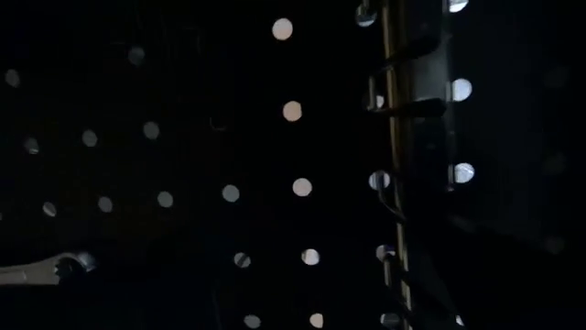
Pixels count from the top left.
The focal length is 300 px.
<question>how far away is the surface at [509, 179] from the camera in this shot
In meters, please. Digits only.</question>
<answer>0.11</answer>
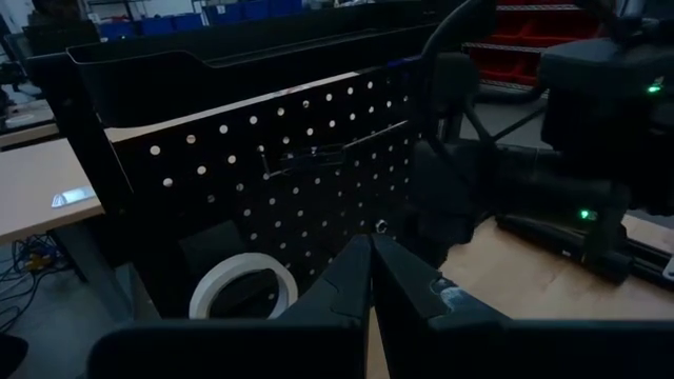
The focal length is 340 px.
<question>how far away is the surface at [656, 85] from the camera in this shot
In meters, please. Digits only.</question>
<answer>0.19</answer>
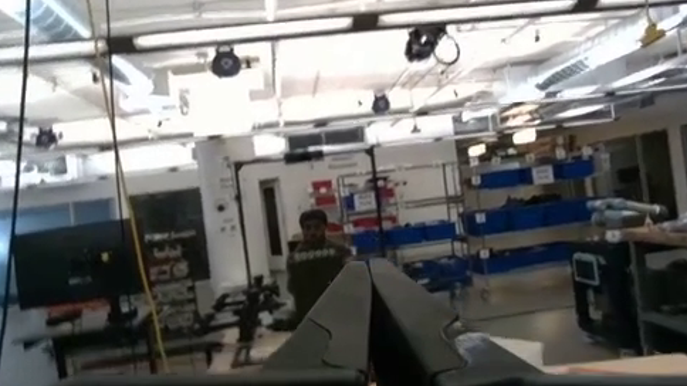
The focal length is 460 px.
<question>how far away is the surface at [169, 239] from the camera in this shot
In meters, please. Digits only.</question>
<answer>4.92</answer>
